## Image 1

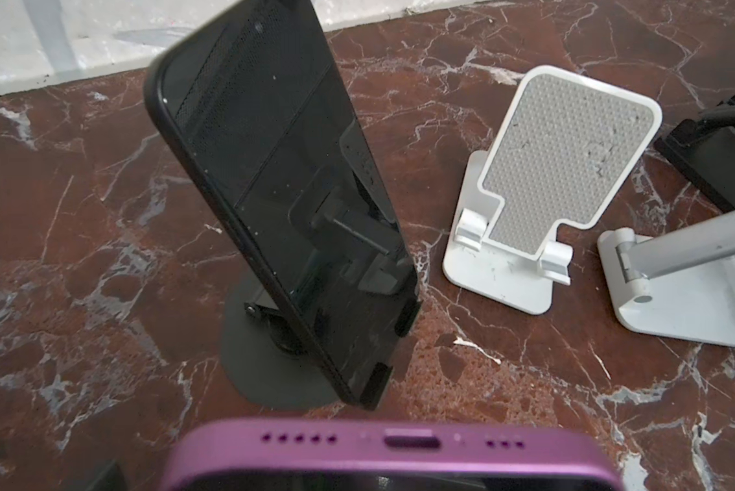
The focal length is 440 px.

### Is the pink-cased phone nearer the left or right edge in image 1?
left

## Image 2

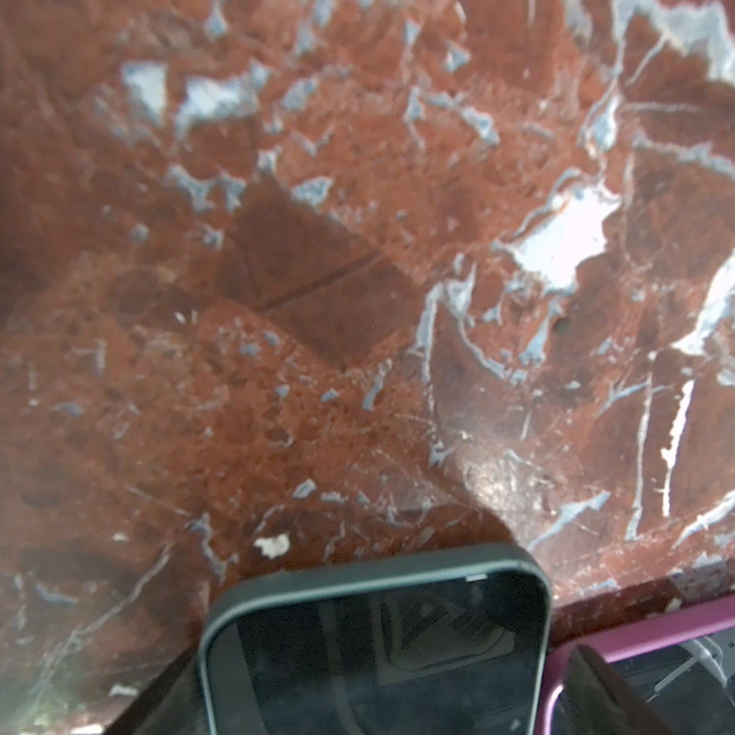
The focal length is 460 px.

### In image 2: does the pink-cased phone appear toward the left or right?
right

